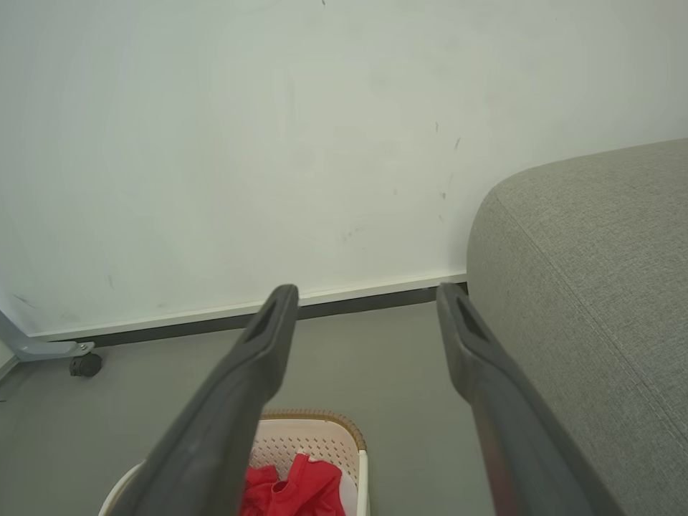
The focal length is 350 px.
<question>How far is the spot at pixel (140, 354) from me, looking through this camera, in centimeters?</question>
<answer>86.2 cm</answer>
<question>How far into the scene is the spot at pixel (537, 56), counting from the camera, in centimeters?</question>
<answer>52.4 cm</answer>
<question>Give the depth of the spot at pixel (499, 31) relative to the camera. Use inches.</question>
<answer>20.3 in</answer>
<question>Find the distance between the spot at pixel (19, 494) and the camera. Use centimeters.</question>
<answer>60.7 cm</answer>
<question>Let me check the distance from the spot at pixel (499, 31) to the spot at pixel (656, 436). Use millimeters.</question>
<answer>563 mm</answer>
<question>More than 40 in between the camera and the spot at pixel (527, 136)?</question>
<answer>no</answer>
